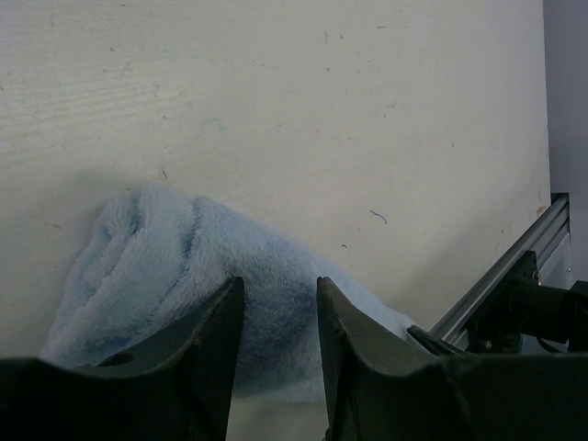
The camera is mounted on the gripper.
How far from the camera would you say pixel x=77, y=132 is? (in millimeters)
147 millimeters
What's the camera's distance to pixel x=457, y=280? (in millimeters)
377 millimeters
Work out how far pixel x=365, y=93 is from pixel x=77, y=132. (in millimeters)
192 millimeters
what depth is pixel x=166, y=229 at
(in millimeters)
138 millimeters
Report the depth value at pixel x=59, y=102. (in millimeters)
142 millimeters
Checking: how far is pixel x=226, y=51 from my camera right now? (in millimeters)
189 millimeters
